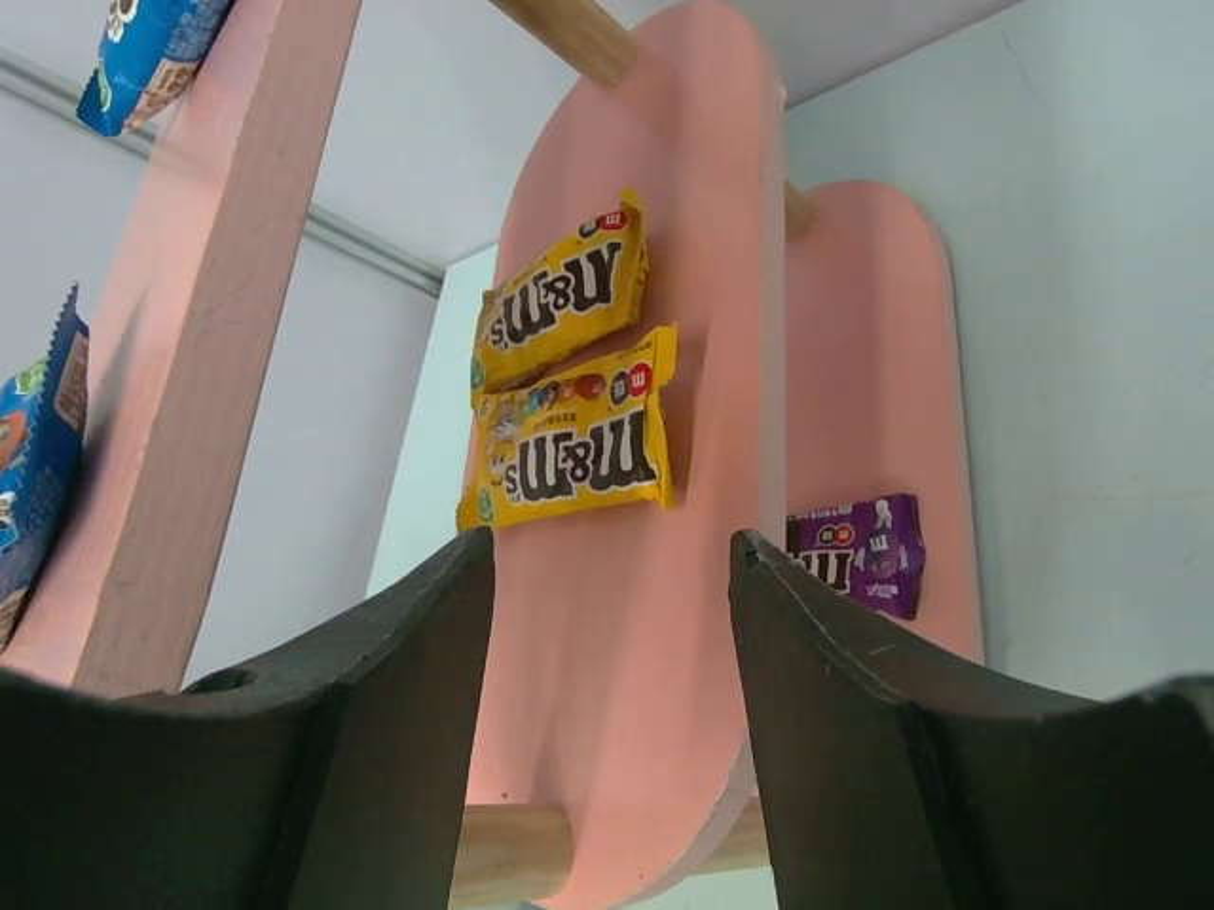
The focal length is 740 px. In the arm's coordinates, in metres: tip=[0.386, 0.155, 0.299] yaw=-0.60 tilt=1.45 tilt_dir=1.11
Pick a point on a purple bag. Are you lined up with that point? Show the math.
Purple bag: at (862, 548)
Where the gripper would land if lowered vertically: (1076, 710)
Error right in the image ≈ -0.063 m
Error up in the image ≈ 0.082 m
Image right, in the arm's axes = (cos(yaw), sin(yaw)) = (cos(-0.60), sin(-0.60)) = (0.825, -0.565)
Image up, in the arm's axes = (-sin(yaw), cos(yaw)) = (0.565, 0.825)
Move = error right · image right + error up · image up = -0.063 · (0.825, -0.565) + 0.082 · (0.565, 0.825) = (-0.006, 0.103) m
Target = tip + move = (0.386, 0.155) + (-0.006, 0.103) = (0.380, 0.258) m
Distance to move = √((-0.006)² + 0.103²) = 0.103 m
Lined up (within 0.02 m)? 0.103 ≥ 0.02, so no
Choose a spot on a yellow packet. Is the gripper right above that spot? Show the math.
Yellow packet: at (579, 292)
Where the gripper would land if lowered vertically: (1076, 710)
Error right in the image ≈ -0.079 m
Error up in the image ≈ 0.152 m
Image right, in the arm's axes = (cos(yaw), sin(yaw)) = (cos(-0.60), sin(-0.60)) = (0.825, -0.565)
Image up, in the arm's axes = (-sin(yaw), cos(yaw)) = (0.565, 0.825)
Move = error right · image right + error up · image up = -0.079 · (0.825, -0.565) + 0.152 · (0.565, 0.825) = (0.021, 0.170) m
Target = tip + move = (0.386, 0.155) + (0.021, 0.170) = (0.407, 0.325) m
Distance to move = √(0.021² + 0.170²) = 0.171 m
Lined up (within 0.02 m)? 0.171 ≥ 0.02, so no
